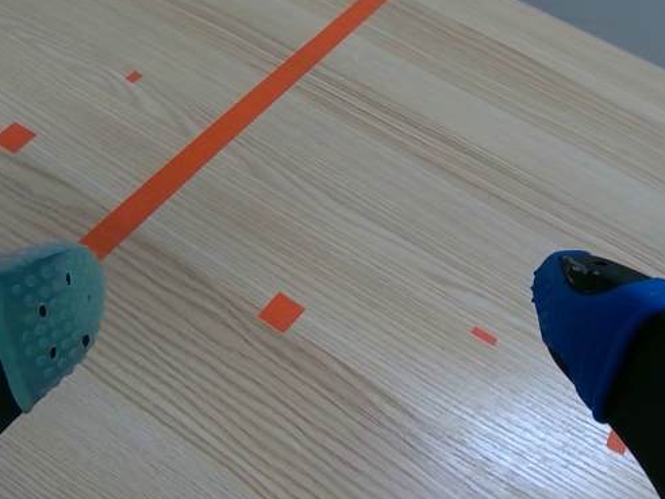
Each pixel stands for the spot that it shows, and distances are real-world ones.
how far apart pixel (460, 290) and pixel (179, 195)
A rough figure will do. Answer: 7 inches
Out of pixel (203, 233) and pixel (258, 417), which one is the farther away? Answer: Pixel (203, 233)
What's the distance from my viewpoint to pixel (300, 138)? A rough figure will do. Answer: 15 inches
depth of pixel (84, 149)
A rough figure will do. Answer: 14 inches
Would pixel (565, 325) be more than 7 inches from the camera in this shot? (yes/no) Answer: No
